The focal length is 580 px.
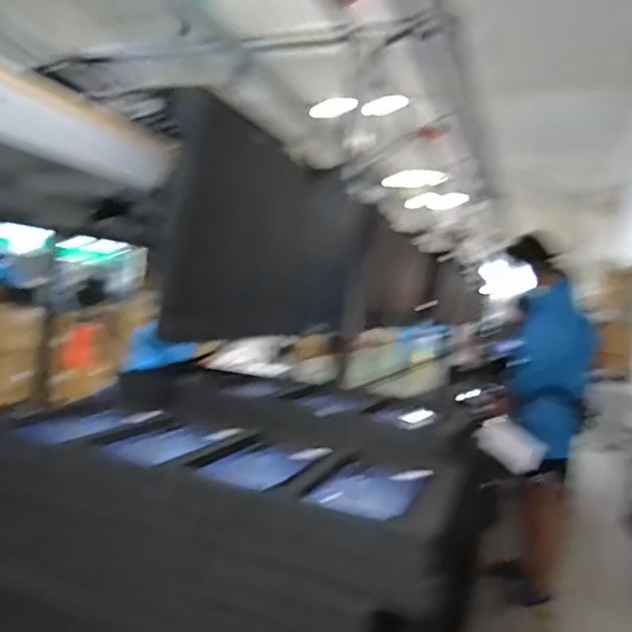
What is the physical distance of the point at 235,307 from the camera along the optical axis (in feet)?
3.45

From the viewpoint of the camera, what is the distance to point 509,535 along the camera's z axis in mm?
2434

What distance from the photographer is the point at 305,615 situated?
1.608ft

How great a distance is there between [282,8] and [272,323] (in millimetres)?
675

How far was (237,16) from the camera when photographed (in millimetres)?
1196

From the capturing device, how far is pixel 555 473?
247.0 centimetres

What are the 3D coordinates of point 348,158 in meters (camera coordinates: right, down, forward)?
(0.080, -0.392, 1.431)

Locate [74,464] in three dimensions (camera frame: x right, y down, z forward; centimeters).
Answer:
(-24.3, 14.9, 58.0)

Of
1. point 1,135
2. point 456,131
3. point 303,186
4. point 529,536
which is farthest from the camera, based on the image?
point 529,536

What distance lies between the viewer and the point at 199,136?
2.304 ft

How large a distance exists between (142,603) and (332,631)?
6.32 inches

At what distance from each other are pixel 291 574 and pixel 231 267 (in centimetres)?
59.5

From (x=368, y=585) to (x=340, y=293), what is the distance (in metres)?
0.94

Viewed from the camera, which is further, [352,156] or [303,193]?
[352,156]

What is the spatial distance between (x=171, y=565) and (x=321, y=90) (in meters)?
1.19

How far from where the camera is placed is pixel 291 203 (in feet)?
3.58

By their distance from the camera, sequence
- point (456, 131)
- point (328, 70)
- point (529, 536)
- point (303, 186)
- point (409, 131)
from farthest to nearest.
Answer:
point (529, 536) → point (456, 131) → point (409, 131) → point (328, 70) → point (303, 186)

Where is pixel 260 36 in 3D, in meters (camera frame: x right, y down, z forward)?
(-0.121, -0.611, 1.259)

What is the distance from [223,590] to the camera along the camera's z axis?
0.49 m

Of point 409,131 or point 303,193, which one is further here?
point 409,131

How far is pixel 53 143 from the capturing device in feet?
2.37

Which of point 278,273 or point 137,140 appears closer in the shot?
point 137,140

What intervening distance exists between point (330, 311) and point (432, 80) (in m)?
0.87
